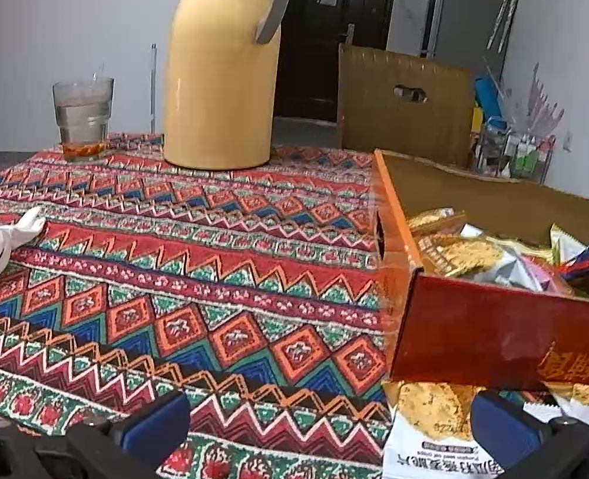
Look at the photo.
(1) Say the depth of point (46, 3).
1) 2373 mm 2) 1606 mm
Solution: 1)
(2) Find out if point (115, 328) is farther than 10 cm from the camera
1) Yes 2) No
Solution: 1)
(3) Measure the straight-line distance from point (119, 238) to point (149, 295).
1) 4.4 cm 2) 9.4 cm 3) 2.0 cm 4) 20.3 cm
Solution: 2)
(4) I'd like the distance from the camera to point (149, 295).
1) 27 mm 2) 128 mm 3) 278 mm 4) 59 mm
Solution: 3)
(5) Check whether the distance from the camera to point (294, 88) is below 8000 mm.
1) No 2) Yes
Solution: 2)
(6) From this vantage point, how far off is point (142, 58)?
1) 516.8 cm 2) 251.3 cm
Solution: 2)
